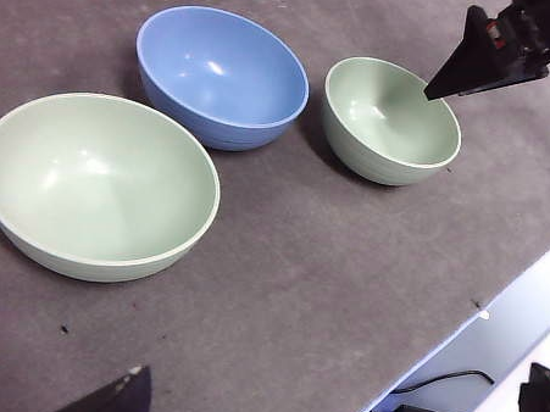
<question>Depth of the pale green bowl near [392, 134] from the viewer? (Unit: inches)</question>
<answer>approx. 22 in</answer>
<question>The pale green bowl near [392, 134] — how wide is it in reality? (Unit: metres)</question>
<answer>approx. 0.14 m</answer>
